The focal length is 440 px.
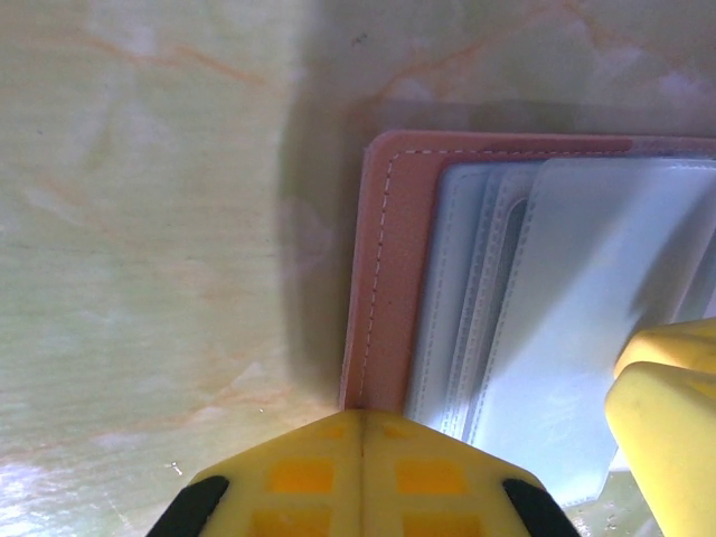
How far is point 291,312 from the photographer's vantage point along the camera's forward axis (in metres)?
0.079

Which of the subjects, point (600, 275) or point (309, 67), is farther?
point (600, 275)

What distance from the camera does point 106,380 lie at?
71 mm

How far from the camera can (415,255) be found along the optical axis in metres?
0.080

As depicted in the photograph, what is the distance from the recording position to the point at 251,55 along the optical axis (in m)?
0.060

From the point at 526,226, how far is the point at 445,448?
0.042 metres

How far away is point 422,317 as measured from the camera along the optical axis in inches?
3.34

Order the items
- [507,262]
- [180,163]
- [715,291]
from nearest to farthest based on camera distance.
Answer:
1. [180,163]
2. [507,262]
3. [715,291]

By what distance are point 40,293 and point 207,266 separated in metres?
0.023

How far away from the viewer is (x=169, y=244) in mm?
66

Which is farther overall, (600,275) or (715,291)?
(715,291)

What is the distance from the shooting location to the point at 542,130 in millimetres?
85

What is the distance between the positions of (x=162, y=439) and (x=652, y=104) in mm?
120

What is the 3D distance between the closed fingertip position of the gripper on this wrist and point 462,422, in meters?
0.023

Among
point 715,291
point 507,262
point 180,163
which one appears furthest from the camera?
point 715,291

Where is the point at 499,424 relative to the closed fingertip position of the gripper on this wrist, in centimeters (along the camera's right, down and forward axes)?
(3.2, 0.6, 0.6)

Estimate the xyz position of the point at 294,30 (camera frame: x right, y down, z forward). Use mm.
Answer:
(-9, -33, 61)

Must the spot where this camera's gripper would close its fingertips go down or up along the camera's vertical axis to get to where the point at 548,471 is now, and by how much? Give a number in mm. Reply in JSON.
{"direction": "down", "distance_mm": 25}

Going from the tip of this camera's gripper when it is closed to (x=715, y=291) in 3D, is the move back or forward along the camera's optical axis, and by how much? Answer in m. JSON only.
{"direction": "forward", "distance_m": 0.022}

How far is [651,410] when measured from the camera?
8.4cm

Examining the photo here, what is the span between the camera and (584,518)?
166 millimetres

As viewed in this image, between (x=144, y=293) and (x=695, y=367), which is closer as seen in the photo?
(x=144, y=293)

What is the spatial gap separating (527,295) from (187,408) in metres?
0.068

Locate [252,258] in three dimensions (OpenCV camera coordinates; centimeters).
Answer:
(-1.7, -0.2, 7.2)

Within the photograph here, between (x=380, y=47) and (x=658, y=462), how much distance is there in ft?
0.292

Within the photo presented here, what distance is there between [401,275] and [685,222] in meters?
0.067

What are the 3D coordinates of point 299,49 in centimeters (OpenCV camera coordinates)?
(-0.8, -3.1, 6.2)
